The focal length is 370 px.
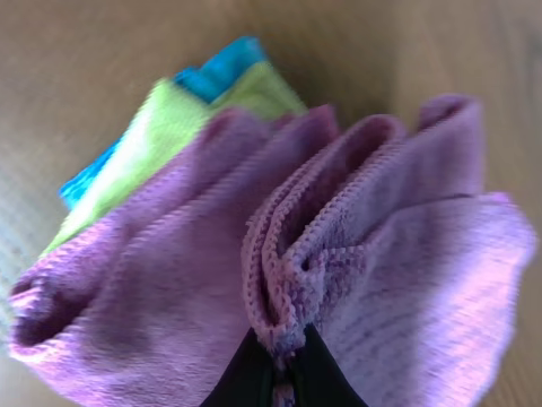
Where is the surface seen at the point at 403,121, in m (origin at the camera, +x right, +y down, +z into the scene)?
(0.097, -0.060, 0.266)

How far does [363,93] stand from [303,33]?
0.057 m

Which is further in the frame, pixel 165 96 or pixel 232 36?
pixel 232 36

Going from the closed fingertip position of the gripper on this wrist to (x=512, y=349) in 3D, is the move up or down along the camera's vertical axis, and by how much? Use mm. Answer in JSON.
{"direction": "down", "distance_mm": 112}

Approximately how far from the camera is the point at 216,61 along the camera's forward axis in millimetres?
174

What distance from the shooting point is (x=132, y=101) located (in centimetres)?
18.5

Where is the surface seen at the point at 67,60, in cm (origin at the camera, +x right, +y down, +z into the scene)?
(-9.5, -6.7, 17.1)

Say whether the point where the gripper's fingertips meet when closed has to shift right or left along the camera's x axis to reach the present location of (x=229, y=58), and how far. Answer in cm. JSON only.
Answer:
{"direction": "left", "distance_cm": 2.0}

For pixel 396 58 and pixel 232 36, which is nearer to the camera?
pixel 232 36

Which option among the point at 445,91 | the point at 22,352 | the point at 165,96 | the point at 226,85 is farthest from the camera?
the point at 445,91

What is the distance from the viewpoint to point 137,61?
0.604 ft

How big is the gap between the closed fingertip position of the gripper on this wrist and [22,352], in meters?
0.088

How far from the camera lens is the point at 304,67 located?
0.742 ft

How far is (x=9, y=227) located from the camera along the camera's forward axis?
16.7 centimetres

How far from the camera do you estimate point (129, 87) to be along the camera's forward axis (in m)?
0.184

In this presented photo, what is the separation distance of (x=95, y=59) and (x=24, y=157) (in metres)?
0.057

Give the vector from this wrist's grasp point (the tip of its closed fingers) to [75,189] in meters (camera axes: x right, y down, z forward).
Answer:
(-0.089, -0.040, 0.071)

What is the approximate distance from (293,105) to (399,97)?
12.7 centimetres

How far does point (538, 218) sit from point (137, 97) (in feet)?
1.249

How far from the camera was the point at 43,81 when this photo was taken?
167 millimetres

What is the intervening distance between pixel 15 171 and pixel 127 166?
6.2 cm

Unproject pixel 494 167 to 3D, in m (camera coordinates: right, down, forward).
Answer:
(0.196, -0.031, 0.318)

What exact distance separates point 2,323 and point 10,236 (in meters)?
0.041

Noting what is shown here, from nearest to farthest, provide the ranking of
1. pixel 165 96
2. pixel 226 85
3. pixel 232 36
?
pixel 165 96
pixel 226 85
pixel 232 36

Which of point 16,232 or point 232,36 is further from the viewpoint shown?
point 232,36

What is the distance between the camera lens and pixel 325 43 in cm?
23.1

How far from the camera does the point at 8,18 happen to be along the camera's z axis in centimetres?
16.0
